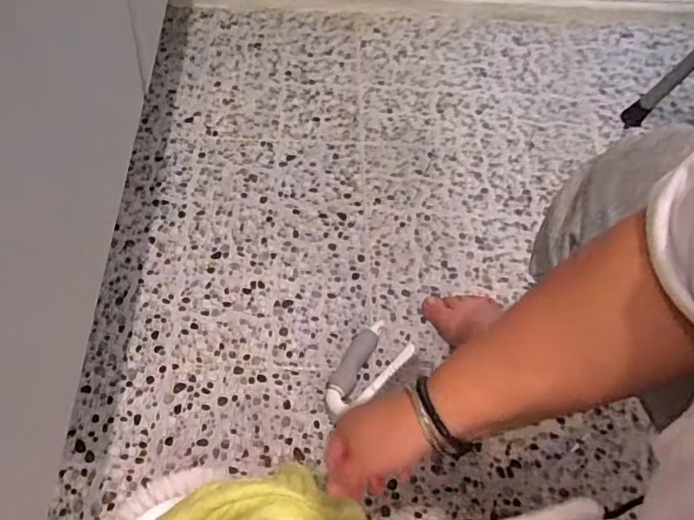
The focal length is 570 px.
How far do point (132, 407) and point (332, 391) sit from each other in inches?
9.91

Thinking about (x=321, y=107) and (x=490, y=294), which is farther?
(x=321, y=107)

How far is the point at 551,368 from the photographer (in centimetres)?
35.2

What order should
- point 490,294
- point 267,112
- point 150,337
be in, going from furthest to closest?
point 267,112 > point 490,294 > point 150,337

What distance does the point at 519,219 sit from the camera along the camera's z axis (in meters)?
0.91

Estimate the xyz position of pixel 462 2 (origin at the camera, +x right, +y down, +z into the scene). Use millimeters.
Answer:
(199, -468, 1121)

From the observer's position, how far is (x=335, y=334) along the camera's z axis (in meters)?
0.76

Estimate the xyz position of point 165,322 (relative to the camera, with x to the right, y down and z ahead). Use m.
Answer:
(-0.249, 0.085, 0.737)

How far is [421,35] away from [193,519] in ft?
3.09

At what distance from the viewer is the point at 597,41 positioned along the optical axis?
1138 millimetres

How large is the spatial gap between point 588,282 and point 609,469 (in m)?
0.48

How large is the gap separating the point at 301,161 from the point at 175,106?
0.24m

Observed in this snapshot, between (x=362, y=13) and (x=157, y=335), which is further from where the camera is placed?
(x=362, y=13)

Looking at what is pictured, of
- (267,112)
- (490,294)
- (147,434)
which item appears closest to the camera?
(147,434)

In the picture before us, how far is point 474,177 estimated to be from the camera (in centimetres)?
94.2

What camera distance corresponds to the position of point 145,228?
0.81m

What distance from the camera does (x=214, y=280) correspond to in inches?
30.88

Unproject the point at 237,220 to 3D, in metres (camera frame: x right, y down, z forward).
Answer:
(-0.169, -0.057, 0.840)

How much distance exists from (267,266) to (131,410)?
10.71 inches

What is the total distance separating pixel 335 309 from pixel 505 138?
43.3 centimetres

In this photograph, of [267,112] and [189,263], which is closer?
[189,263]

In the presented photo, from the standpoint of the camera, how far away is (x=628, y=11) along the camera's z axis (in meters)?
1.17

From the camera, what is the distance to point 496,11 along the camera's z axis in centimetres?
112.9
